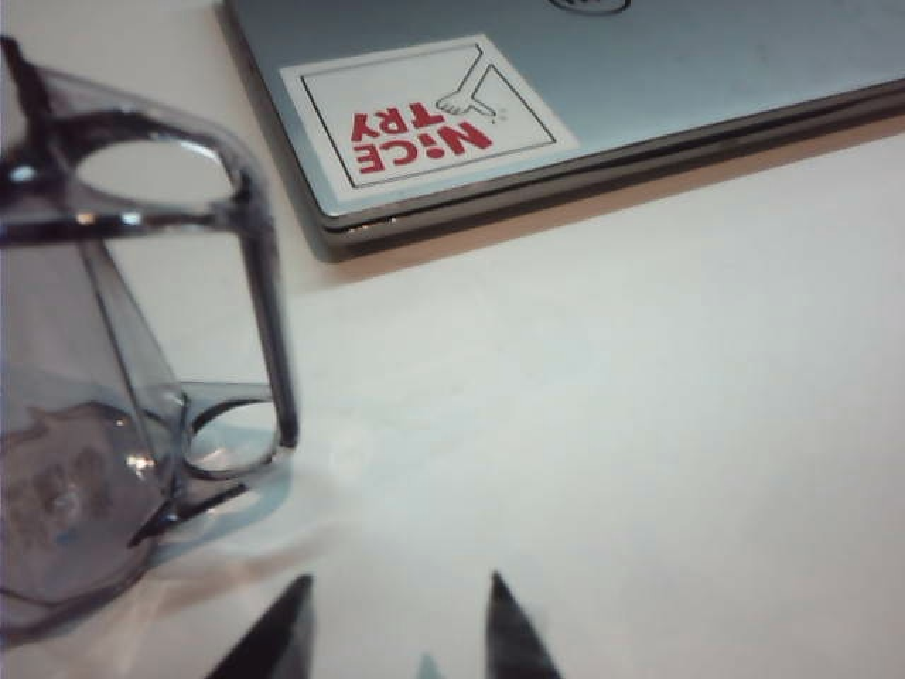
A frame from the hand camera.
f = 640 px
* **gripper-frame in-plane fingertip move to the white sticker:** 17 mm left, then 35 mm up
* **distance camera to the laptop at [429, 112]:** 242 mm
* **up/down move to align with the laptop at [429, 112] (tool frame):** 37 mm up
